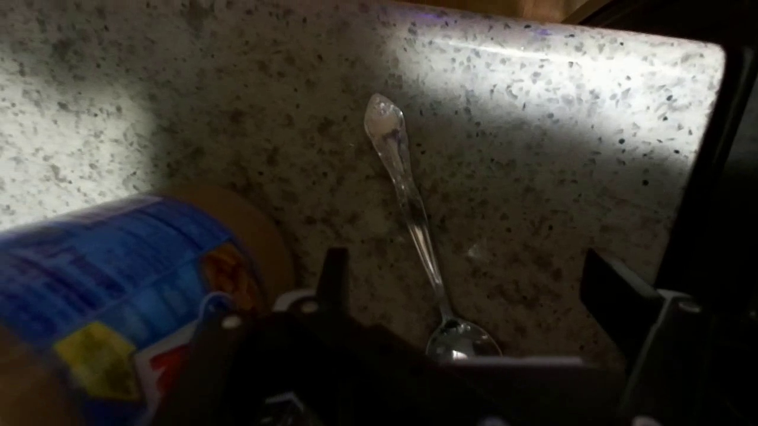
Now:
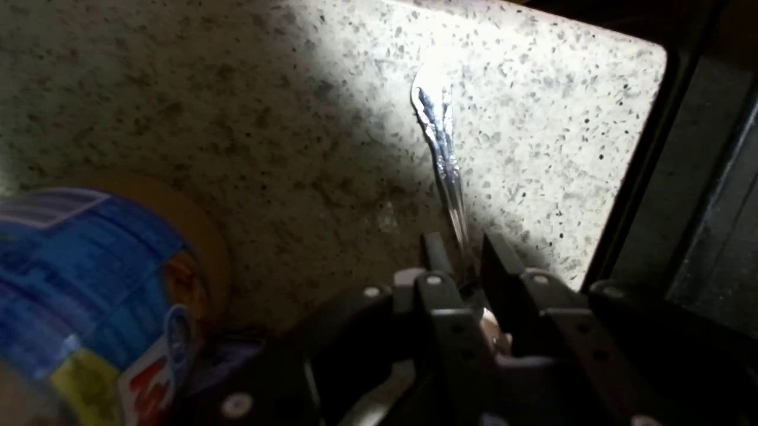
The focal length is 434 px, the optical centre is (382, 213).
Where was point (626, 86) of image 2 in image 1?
[670, 98]
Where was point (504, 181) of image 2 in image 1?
[525, 213]
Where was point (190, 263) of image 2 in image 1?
moved
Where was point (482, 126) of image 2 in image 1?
[493, 153]
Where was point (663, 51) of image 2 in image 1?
[720, 51]
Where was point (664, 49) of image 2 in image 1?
[722, 49]
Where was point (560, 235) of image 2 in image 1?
hidden
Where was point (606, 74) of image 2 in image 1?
[642, 85]
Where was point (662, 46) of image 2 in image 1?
[719, 46]
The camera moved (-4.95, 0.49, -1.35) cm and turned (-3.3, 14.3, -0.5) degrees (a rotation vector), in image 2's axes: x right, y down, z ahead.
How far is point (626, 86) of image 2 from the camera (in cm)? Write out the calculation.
Match in image 1: (670, 98)
Lens distortion: small
Corrected for the turn = (670, 98) rotated by (3.3, -14.3, 0.5) degrees = (538, 88)
Parallax in x = 538 - 626 = -88 px
Pixels from centre = 538 - 382 = 156 px
Depth = (focal length · move right - pixels from centre · move ahead) / parallax = (434 · (-4.95) - 156 · (-1.35)) / (-88) = (-2148.3 - (-210.6)) / (-88) = -1937.7 / (-88) = 22.0 cm
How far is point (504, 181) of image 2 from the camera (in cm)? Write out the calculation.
Match in image 1: (525, 213)
Lens distortion: small
Corrected for the turn = (525, 213) rotated by (3.3, -14.3, 0.5) degrees = (412, 189)
Parallax in x = 412 - 504 = -92 px
Pixels from centre = 412 - 382 = 30 px
Depth = (focal length · move right - pixels from centre · move ahead) / parallax = (434 · (-4.95) - 30 · (-1.35)) / (-92) = (-2148.3 - (-40.5)) / (-92) = -2107.8 / (-92) = 22.9 cm
